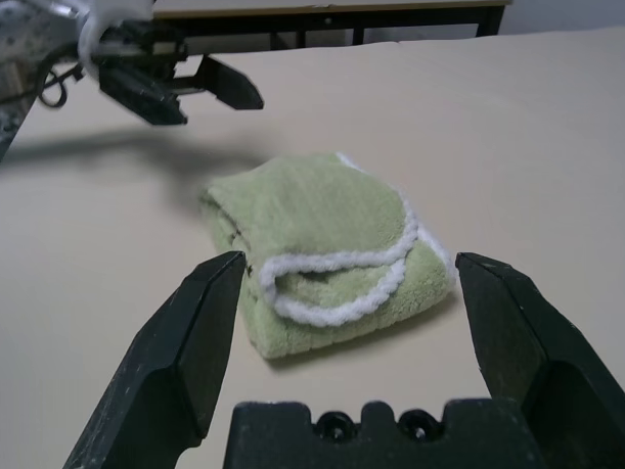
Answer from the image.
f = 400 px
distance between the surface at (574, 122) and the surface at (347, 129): 0.279 m
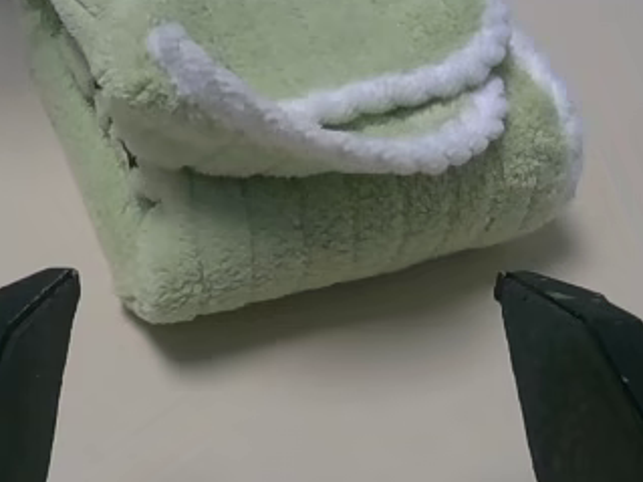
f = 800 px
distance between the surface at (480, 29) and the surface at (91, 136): 0.112 m
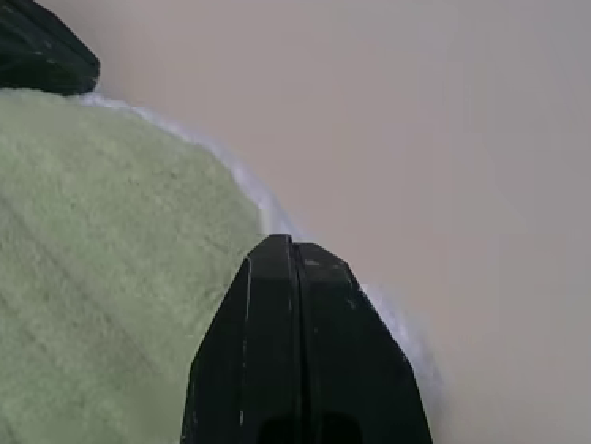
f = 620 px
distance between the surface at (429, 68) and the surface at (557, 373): 0.118 m
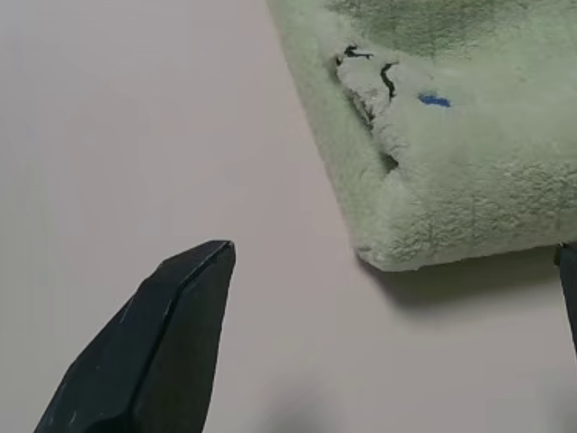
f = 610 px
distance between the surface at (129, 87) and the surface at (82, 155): 0.042 m
